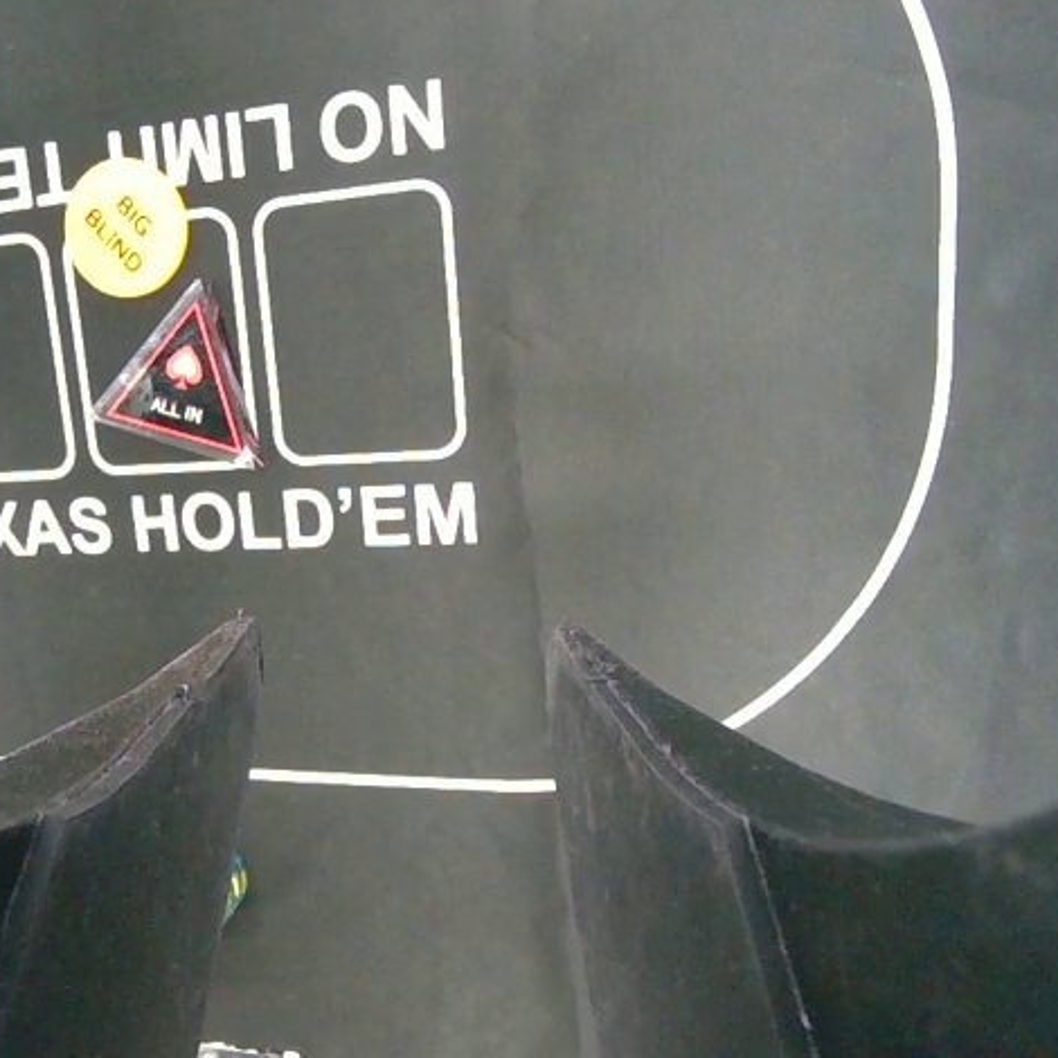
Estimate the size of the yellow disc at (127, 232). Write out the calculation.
Real size ≈ 5.0 cm
Endpoints: (127, 158), (127, 298)
Size in pixels = 298 - 158 = 140 px
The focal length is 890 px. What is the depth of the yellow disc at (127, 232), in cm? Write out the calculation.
Distance = focal length · real size / size in pixels = 890 · 5.0 / 140 = 31.8 cm
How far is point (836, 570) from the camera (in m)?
0.290
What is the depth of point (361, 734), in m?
0.344
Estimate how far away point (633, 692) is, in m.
0.110
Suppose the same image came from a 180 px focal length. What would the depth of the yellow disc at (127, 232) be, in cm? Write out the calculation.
Distance = focal length · real size / size in pixels = 180 · 5.0 / 140 = 6.4 cm
